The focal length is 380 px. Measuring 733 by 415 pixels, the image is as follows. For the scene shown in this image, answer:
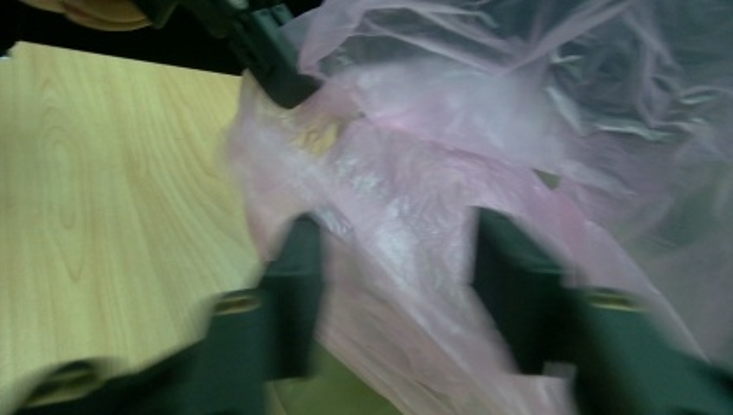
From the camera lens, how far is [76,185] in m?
0.315

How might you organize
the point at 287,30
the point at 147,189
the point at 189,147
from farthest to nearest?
the point at 189,147 > the point at 147,189 > the point at 287,30

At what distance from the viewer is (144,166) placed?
0.361 meters

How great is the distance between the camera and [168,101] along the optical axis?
1.473 ft

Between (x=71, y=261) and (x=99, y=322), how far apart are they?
0.055 m

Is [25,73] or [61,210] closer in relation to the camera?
[61,210]

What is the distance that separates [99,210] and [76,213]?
15 millimetres

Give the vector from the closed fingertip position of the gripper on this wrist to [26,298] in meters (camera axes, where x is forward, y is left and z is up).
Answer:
(0.130, 0.228, -0.052)

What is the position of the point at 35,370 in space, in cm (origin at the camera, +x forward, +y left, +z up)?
(21.8, 19.3, -9.6)

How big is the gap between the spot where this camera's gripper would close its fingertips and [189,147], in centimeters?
36.5

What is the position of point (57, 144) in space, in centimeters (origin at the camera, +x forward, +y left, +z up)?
(33.6, 27.7, 5.7)

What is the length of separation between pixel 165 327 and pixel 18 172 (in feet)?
0.597

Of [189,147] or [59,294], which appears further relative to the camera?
[189,147]

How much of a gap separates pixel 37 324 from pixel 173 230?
11.3 centimetres

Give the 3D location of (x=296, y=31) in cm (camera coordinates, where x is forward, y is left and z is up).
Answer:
(16.4, 3.0, 7.7)

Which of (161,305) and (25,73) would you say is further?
(25,73)

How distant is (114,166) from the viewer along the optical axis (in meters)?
0.347

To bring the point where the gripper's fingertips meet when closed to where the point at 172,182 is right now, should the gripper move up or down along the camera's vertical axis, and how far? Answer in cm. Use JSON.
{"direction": "up", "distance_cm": 3.1}

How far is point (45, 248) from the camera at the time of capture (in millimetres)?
269

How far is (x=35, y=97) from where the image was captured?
14.22 inches

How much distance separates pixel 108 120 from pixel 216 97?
0.145 metres

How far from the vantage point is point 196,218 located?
1.135 feet

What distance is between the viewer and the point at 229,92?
0.520m

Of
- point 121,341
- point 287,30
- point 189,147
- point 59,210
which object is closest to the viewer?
point 287,30

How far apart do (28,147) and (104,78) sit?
14.2cm

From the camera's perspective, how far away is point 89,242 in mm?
285
